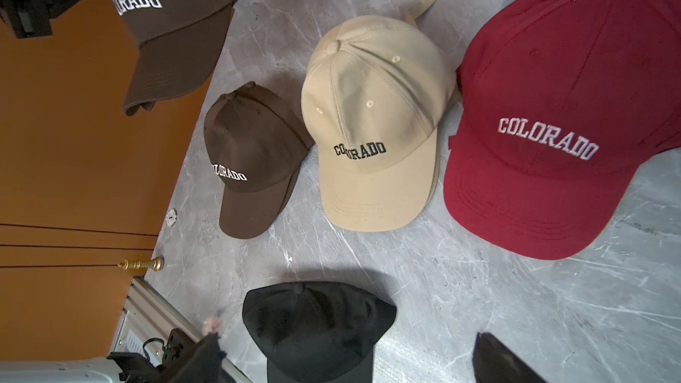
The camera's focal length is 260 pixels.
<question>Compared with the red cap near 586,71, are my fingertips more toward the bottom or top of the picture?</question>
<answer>bottom</answer>
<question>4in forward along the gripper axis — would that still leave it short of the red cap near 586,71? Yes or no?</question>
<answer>yes</answer>
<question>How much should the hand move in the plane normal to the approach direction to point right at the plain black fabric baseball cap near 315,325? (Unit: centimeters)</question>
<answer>left: 4.0cm and down: 17.4cm</answer>
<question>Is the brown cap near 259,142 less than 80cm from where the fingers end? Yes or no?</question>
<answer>yes</answer>
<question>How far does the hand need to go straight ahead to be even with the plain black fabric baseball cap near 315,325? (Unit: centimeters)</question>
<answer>15.1cm</answer>
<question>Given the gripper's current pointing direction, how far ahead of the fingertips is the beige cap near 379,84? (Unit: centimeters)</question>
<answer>25.2cm</answer>
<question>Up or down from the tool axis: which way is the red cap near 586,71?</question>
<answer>up</answer>
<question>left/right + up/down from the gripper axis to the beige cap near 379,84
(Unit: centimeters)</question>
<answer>right: 3.4cm and up: 6.8cm</answer>
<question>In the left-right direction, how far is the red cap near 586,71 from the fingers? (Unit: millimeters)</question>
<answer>right: 180mm</answer>
